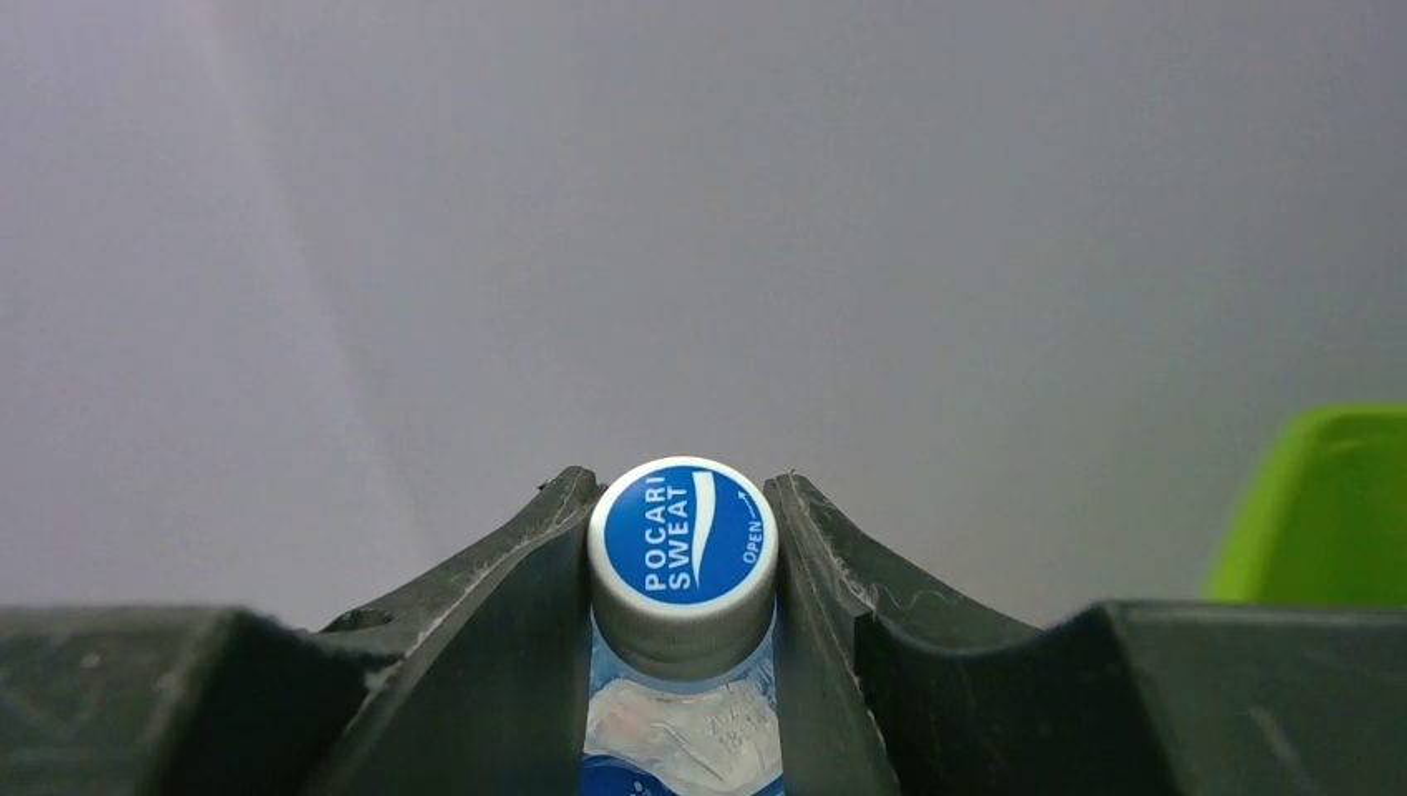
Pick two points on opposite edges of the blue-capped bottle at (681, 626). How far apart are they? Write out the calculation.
Actual size ≈ 2.9 cm
Edge pixels: (594, 626), (772, 626)
Size in the image = 772 - 594 = 178 px
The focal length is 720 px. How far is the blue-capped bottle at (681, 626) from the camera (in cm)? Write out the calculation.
Depth = focal length · actual size / size in the image = 720 · 2.9 / 178 = 11.7 cm
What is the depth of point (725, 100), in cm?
56.5
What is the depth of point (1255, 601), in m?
0.390
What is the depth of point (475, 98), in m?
0.587
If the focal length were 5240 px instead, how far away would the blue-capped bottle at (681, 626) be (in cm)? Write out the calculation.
Depth = focal length · actual size / size in the image = 5240 · 2.9 / 178 = 85.4 cm
